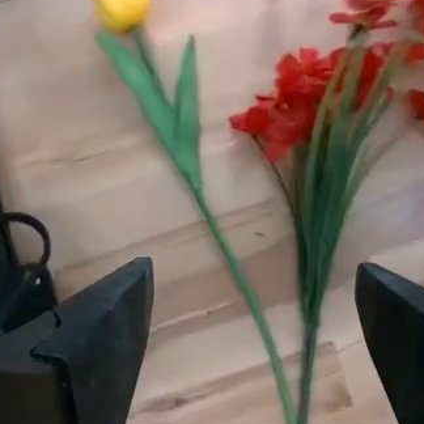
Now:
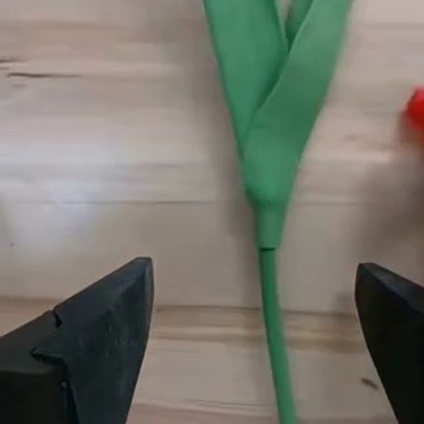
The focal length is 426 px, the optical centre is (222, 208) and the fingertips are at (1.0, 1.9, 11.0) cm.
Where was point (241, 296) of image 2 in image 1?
[194, 217]
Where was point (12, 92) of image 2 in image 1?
[77, 168]
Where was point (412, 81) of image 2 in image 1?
[228, 115]
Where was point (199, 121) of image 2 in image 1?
[154, 153]
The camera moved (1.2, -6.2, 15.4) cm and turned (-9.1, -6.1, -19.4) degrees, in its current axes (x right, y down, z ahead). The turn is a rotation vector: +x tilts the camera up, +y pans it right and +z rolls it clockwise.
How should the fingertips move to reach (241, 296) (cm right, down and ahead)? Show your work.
Same point in image 1: (194, 217)
Lens distortion: small
Corrected for the turn = (194, 217) rotated by (9.1, 6.1, 19.4) degrees = (249, 148)
Shift in y = 148 − 296 = -148 px
Pixels from centre = 148 − 208 = -60 px
Depth = (focal length × move down − pixels from centre × move ahead) / shift = (426 × (-6.2) − (-60) × 15.4) / (-148) = (-2641.2 − (-924)) / (-148) = -1717.2 / (-148) = 11.6 cm
Right of the camera = (x − centre x) × depth / focal length = (241 − 222) × 11.6 / 426 = 0.5 cm
Down from the camera = (y − centre y) × depth / focal length = (296 − 208) × 11.6 / 426 = 2.4 cm
From the fingertips = (right, down, depth) − fingertips = (0.5, 2.4, 11.6) − (1.0, 1.9, 11.0) = (-0.5, 0.5, 0.6) cm
Would the fingertips close on that exact spot? yes
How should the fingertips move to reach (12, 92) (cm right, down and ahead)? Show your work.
Same point in image 1: (77, 168)
Lens distortion: small
Corrected for the turn = (77, 168) rotated by (9.1, 6.1, 19.4) degrees = (154, 62)
Shift in x = 154 − 12 = 142 px
Pixels from centre = 154 − 222 = -68 px
Depth = (focal length × move right − pixels from centre × move ahead) / shift = (426 × 1.2 − (-68) × 15.4) / 142 = (511.2 − (-1047.2)) / 142 = 1558.4 / 142 = 11.0 cm
Right of the camera = (x − centre x) × depth / focal length = (12 − 222) × 11.0 / 426 = -5.4 cm
Down from the camera = (y − centre y) × depth / focal length = (92 − 208) × 11.0 / 426 = -3.0 cm
From the fingertips = (right, down, depth) − fingertips = (-5.4, -3.0, 11.0) − (1.0, 1.9, 11.0) = (-6.4, -4.9, 0.0) cm
Would the fingertips close on that exact spot? no
